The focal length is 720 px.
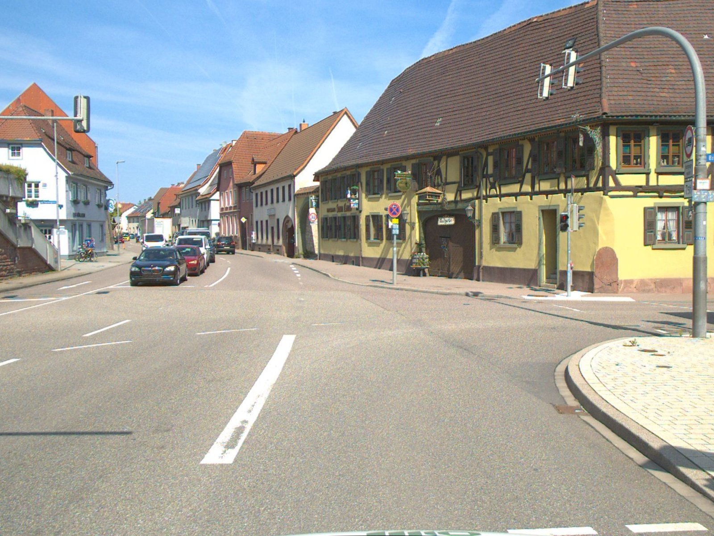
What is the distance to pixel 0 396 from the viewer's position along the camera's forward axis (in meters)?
8.22

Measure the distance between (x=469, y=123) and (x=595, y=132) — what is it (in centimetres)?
897

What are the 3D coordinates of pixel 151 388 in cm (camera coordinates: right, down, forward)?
(-243, 136, 863)

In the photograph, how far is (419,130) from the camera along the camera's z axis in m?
39.4

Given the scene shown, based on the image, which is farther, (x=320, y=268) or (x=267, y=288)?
(x=320, y=268)

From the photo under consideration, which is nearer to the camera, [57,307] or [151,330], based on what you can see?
[151,330]

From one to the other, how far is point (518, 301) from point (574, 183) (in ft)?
19.9

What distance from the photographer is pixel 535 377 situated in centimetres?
951

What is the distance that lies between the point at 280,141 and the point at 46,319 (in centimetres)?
6316

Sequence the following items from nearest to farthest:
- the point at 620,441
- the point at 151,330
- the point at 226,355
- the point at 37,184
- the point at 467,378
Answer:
the point at 620,441
the point at 467,378
the point at 226,355
the point at 151,330
the point at 37,184

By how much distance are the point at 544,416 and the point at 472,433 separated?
1.12 meters

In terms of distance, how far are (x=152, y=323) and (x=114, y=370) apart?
654cm

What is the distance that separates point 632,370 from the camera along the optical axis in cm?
935

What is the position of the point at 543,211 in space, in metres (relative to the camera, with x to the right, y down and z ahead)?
(7.98, -2.29, 30.46)

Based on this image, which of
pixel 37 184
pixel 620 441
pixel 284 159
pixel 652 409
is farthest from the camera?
pixel 284 159

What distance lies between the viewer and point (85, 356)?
37.7 feet

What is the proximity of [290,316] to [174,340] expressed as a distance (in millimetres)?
4975

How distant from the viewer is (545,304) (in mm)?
23231

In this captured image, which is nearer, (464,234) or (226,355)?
(226,355)

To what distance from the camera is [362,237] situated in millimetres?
43881

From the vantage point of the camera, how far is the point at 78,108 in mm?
21492

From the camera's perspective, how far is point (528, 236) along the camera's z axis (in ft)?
102

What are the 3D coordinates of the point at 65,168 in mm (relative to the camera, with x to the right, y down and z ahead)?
(-19962, -6520, 50228)
